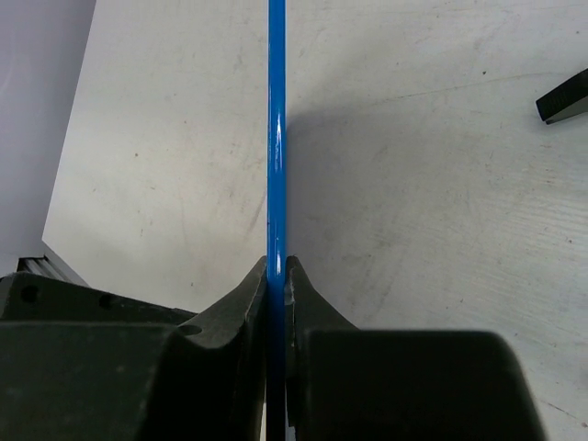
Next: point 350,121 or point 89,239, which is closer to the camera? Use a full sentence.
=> Between point 350,121 and point 89,239, the lens is nearest to point 350,121.
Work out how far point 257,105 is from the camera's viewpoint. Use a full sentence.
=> Relative to the camera, point 257,105 sits at a depth of 360mm.
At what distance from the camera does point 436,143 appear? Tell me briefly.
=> The camera's distance to point 436,143 comes out to 252mm.
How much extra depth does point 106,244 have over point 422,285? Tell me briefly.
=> Along the optical axis, point 106,244 lies beyond point 422,285 by 267mm.
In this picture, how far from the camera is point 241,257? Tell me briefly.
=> The camera is separated from point 241,257 by 353mm.
